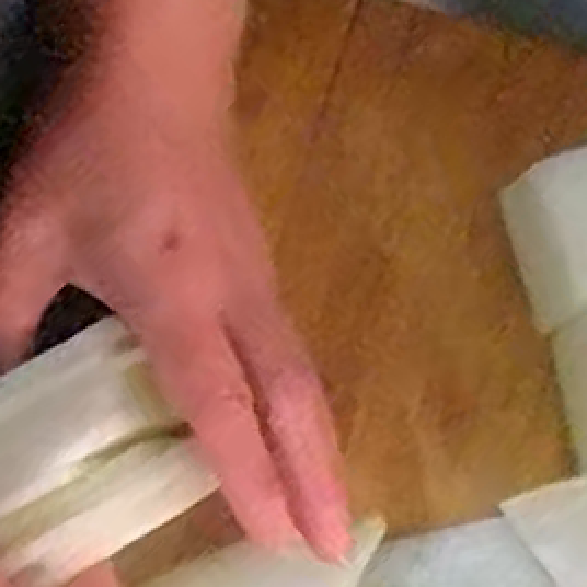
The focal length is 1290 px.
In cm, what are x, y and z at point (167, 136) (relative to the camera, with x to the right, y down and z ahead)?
(-3.5, -4.3, 36.6)

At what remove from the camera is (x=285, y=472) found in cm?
33.8

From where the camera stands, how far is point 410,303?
410mm

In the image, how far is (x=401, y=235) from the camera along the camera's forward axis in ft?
1.36

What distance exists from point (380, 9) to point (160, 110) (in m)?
0.11

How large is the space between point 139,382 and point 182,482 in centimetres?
3.0

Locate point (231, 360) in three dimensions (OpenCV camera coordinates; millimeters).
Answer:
(-17, 18, 347)

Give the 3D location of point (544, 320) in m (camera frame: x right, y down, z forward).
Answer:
(0.078, 0.009, 0.399)

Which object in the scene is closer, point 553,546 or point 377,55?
point 553,546

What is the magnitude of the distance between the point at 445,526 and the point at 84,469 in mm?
116

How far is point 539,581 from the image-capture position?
0.38 m

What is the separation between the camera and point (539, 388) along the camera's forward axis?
400 mm

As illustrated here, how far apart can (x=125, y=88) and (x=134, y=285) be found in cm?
5.5

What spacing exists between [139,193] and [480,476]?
137 mm

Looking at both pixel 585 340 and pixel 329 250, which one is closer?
pixel 585 340

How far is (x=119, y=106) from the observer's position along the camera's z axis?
1.174 ft

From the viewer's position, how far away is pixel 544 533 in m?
0.36

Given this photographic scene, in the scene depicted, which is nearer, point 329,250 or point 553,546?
point 553,546

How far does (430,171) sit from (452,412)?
3.12 inches

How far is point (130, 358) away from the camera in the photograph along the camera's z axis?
0.35 meters

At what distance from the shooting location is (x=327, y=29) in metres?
0.44
